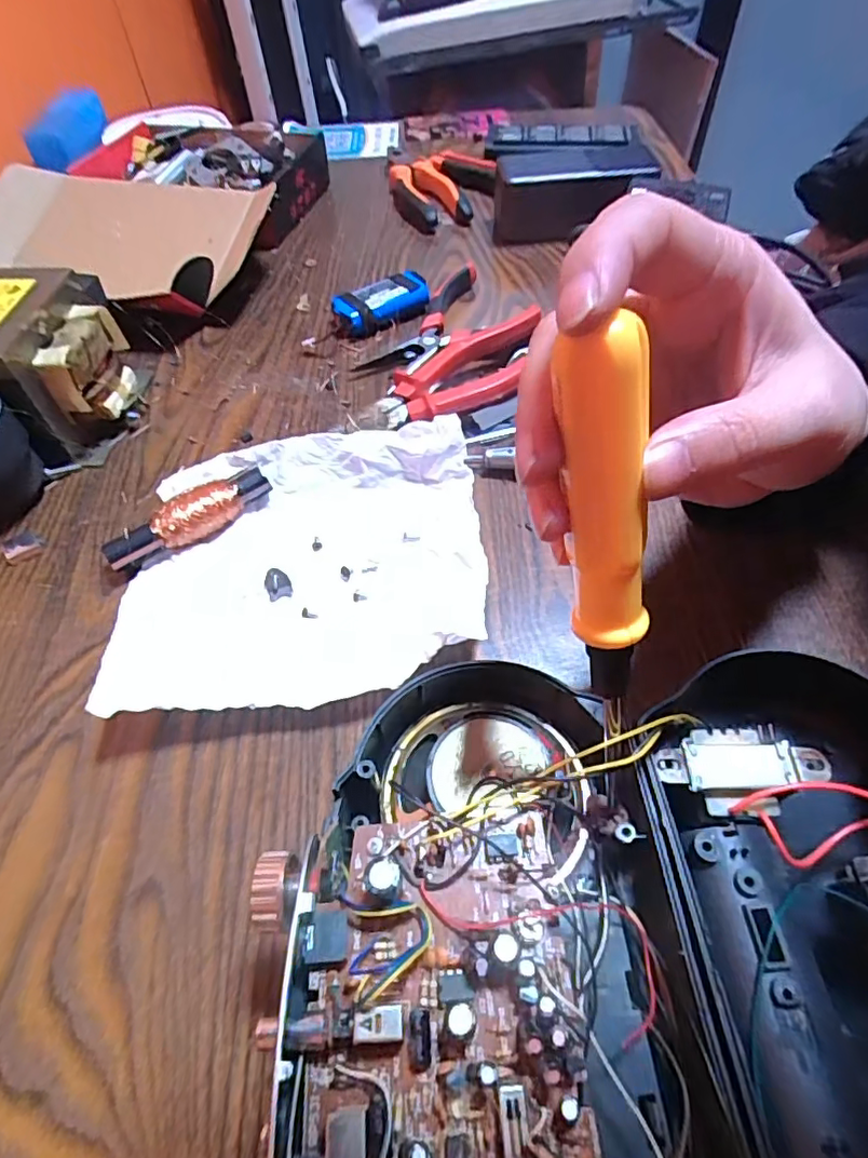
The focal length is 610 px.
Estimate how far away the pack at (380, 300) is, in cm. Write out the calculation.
Endpoints: (334, 322), (429, 288)
True size ≈ 7.7 cm
Size in pixels = √((429 − 334)² + (322 − 288)²) = 101 px
Distance from the camera = focal length × true size ÷ size in pixels = 610 × 7.7 ÷ 101 = 46.5 cm
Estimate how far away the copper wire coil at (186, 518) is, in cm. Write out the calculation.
Endpoints: (105, 561), (268, 479)
True size ≈ 10.0 cm
Size in pixels = √((268 − 105)² + (561 − 479)²) = 182 px
Distance from the camera = focal length × true size ÷ size in pixels = 610 × 10.0 ÷ 182 = 33.5 cm
